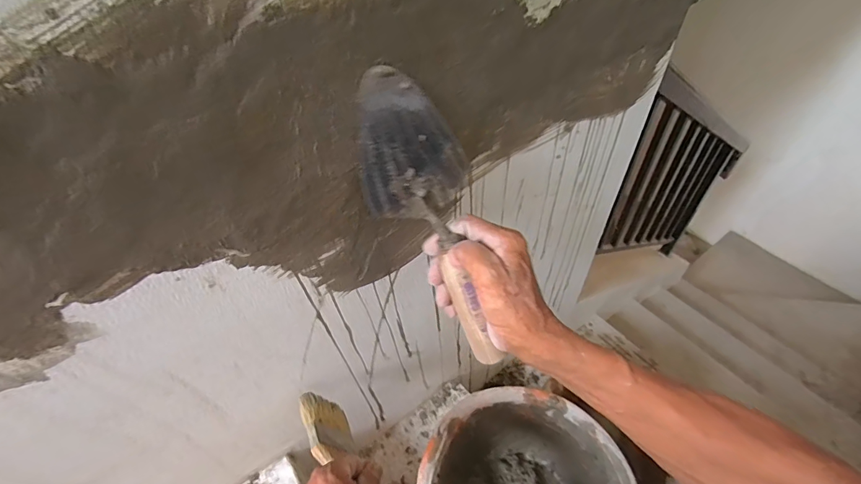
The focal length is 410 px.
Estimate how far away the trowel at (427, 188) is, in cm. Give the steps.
Opposite edges: (422, 89), (477, 358)
Real span ~ 23.7 cm
Span in pixels = sqrt((477 - 422)**2 + (358 - 89)**2) = 275 px
Distance from the camera = focal length * real span / span in pixels = 410 * 23.7 / 275 = 35.3 cm
